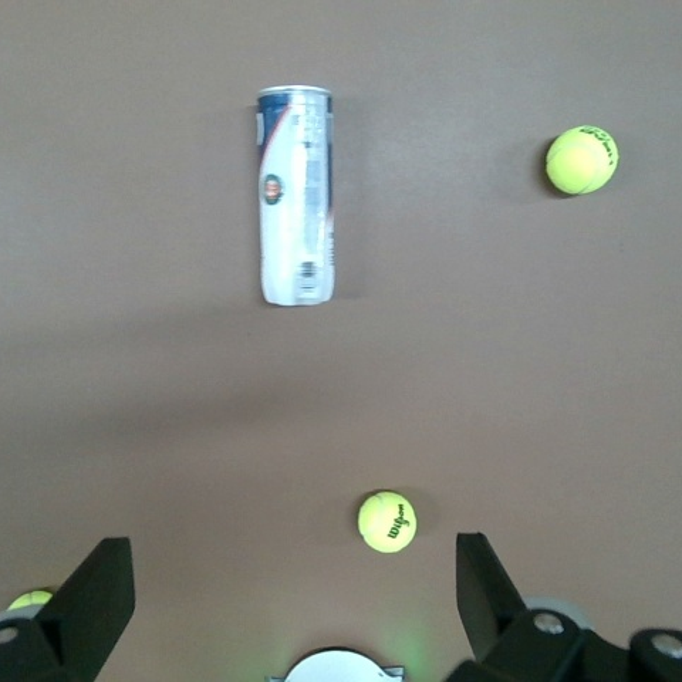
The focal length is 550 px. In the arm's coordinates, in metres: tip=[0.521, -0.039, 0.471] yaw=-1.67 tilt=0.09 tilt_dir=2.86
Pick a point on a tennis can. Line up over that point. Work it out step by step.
Tennis can: at (296, 195)
Where the gripper would land: (325, 308)
Error right in the image ≈ -0.024 m
Error up in the image ≈ 0.123 m
Image right, in the arm's axes = (cos(yaw), sin(yaw)) = (cos(-1.67), sin(-1.67)) = (-0.099, -0.995)
Image up, in the arm's axes = (-sin(yaw), cos(yaw)) = (0.995, -0.099)
Move = error right × image right + error up × image up = -0.024 × (-0.099, -0.995) + 0.123 × (0.995, -0.099) = (0.125, 0.012) m
New position = tip + move = (0.521, -0.039) + (0.125, 0.012) = (0.646, -0.027) m
Distance to move = √(0.125² + 0.012²) = 0.126 m
Lined up before moving (within 0.02 m)? 0.126 ≥ 0.02, so no
